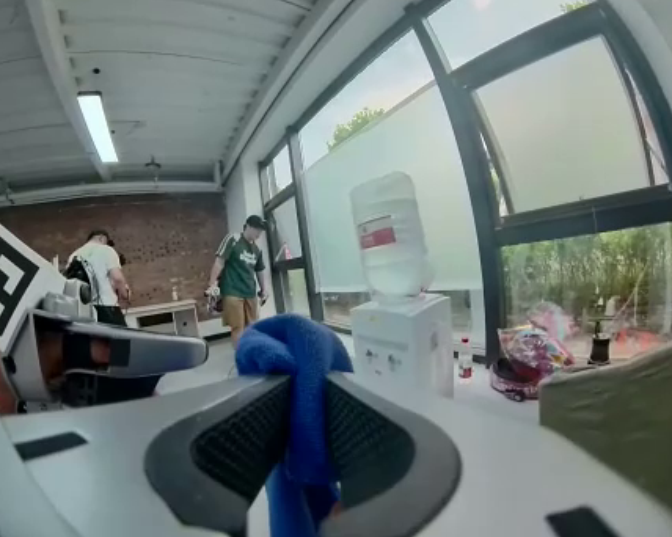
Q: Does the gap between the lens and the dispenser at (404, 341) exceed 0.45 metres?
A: Yes
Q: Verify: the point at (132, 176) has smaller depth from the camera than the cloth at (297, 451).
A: No
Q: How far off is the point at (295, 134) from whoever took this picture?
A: Somewhere near 234.8 centimetres.
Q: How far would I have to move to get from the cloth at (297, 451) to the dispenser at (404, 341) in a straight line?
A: Approximately 72.5 centimetres.
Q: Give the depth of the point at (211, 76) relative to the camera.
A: The camera is 161.1 centimetres from the point at (211, 76).
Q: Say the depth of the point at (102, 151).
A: About 162.1 centimetres.
